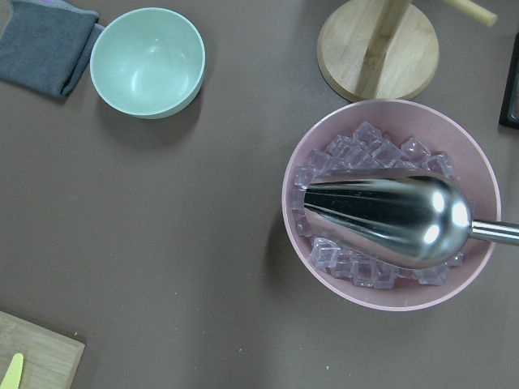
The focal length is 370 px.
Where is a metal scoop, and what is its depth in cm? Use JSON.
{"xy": [408, 219], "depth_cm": 32.9}
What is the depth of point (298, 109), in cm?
46.7
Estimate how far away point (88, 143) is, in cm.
47.2
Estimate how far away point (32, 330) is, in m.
0.426
